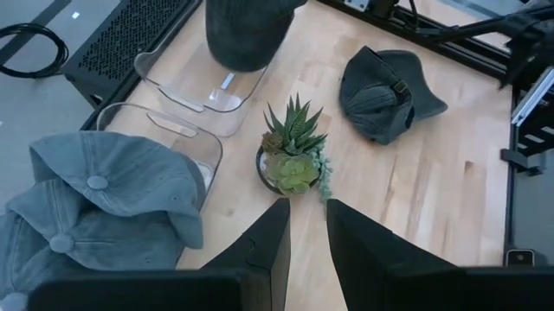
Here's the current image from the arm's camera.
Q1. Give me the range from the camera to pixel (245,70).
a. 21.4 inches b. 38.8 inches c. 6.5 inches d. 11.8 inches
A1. a. 21.4 inches

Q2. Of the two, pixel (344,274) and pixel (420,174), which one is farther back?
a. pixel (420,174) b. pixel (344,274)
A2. a. pixel (420,174)

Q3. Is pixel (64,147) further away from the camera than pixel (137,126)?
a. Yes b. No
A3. b. No

